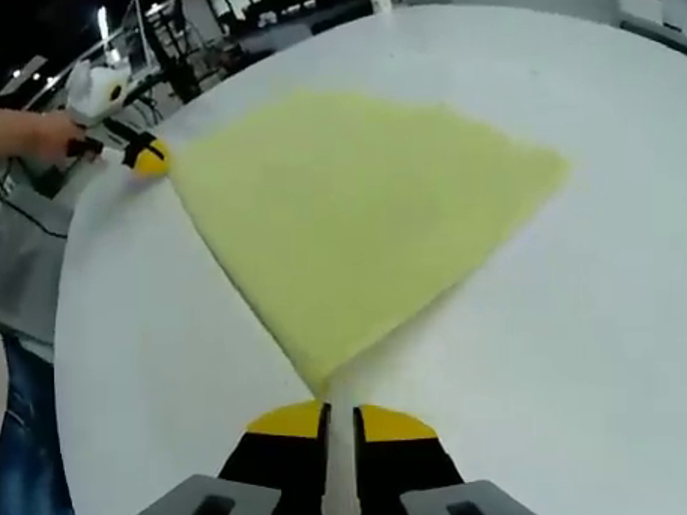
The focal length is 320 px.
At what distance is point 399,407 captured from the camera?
0.120 meters

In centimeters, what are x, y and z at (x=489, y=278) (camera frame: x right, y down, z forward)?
(7.1, 1.0, 14.4)

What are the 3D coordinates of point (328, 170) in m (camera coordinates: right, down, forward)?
(-0.011, -0.067, 0.239)

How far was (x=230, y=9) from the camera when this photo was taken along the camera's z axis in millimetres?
4169

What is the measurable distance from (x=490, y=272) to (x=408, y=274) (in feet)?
0.138

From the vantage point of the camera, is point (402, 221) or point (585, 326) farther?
point (402, 221)

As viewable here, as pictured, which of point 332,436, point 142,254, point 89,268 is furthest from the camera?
point 89,268

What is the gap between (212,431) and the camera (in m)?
0.131

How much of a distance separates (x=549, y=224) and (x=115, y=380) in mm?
294

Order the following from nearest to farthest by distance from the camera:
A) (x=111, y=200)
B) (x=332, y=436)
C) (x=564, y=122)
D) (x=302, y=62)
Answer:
(x=332, y=436)
(x=564, y=122)
(x=111, y=200)
(x=302, y=62)

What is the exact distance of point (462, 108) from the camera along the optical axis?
0.832 ft

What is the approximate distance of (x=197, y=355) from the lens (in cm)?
16.5

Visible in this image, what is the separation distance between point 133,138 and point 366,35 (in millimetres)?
538

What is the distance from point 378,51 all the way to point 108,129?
0.432m

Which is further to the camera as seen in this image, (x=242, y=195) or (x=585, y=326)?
(x=242, y=195)

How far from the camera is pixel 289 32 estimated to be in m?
1.924

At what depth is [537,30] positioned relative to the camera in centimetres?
40.8

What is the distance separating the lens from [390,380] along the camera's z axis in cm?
12.8

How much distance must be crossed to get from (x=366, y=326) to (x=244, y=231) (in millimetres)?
123

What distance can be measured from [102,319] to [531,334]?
0.307 meters

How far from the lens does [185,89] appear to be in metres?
0.836

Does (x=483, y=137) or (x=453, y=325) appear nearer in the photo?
(x=453, y=325)

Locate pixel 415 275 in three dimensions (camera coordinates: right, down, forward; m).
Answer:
(0.036, 0.009, 0.156)
